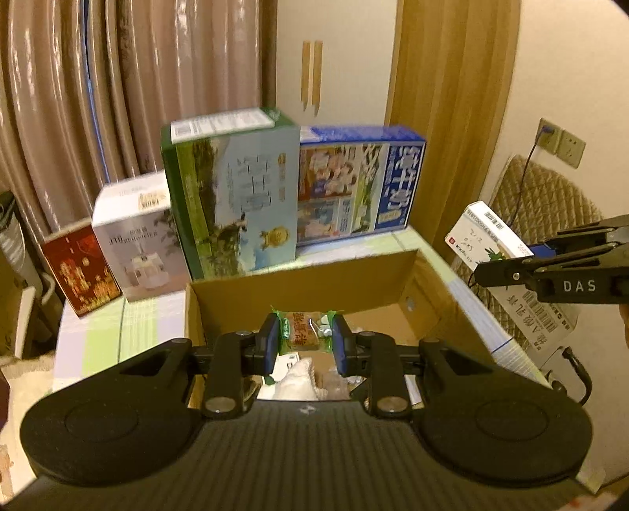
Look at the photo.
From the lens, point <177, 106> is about 1066mm away.
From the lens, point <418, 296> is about 430mm away.
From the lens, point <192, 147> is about 352mm away.
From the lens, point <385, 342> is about 97mm away.
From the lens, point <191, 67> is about 964mm away.
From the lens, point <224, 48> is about 1018mm away.
